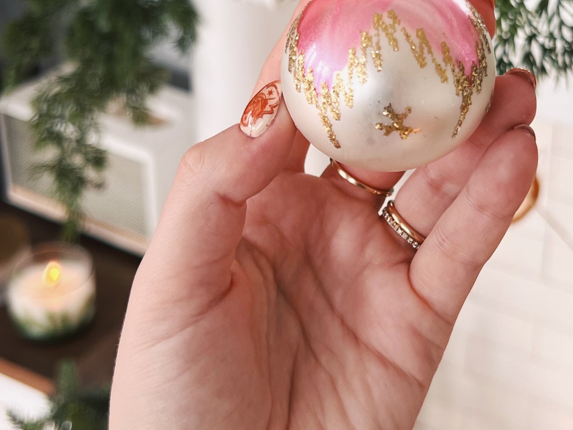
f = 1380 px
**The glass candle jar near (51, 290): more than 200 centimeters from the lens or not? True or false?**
false

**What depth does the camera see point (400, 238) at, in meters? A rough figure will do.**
About 0.67 meters from the camera.

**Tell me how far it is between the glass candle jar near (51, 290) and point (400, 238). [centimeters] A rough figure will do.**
roughly 51 centimeters

